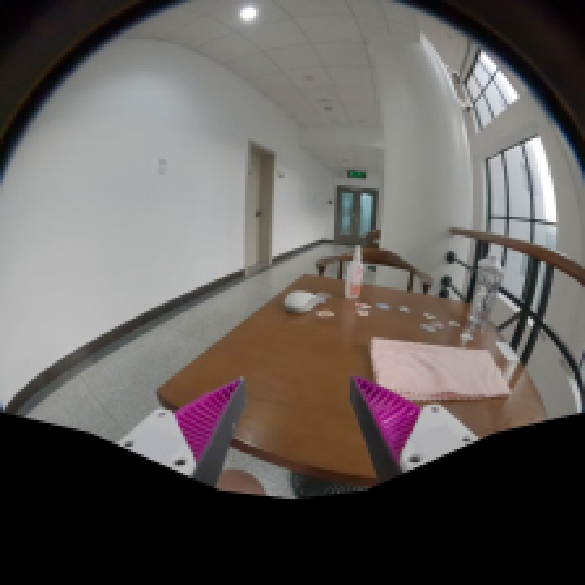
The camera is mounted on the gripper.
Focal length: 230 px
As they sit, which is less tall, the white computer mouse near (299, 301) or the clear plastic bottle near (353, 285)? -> The one that's less tall is the white computer mouse.
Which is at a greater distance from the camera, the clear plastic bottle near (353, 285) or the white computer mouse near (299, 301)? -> Depth comparison of the clear plastic bottle near (353, 285) and the white computer mouse near (299, 301): the farther is the clear plastic bottle.
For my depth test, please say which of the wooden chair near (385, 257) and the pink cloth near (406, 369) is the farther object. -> Comparing the pink cloth near (406, 369) and the wooden chair near (385, 257), the more distant object is the wooden chair.
